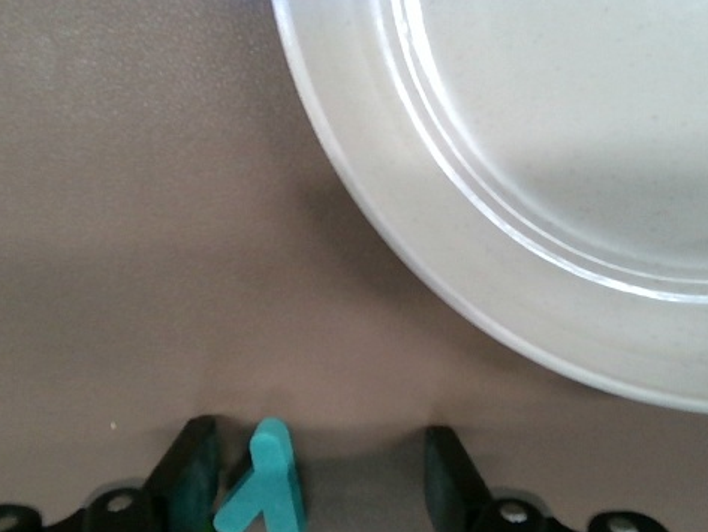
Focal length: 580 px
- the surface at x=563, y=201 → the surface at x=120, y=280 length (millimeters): 110
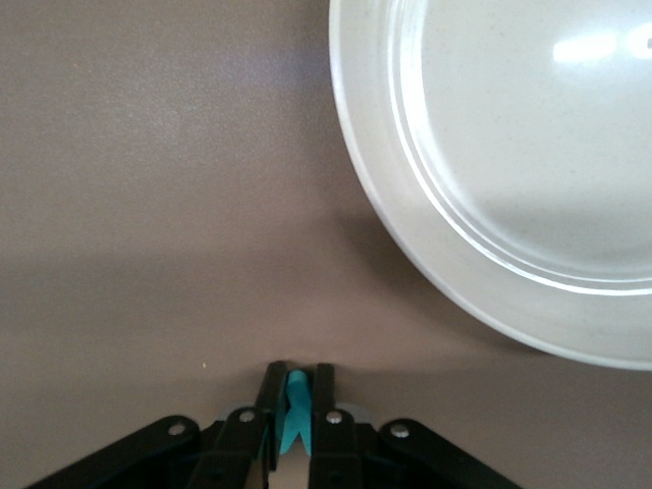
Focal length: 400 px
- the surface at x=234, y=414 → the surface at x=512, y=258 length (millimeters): 105
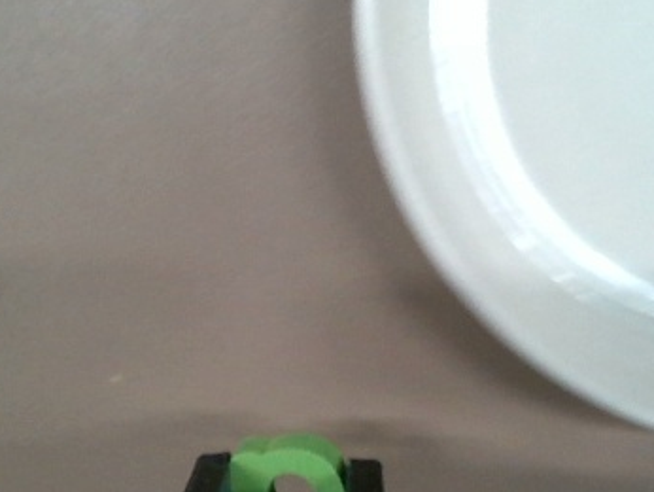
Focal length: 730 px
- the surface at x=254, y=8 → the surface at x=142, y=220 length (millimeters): 62
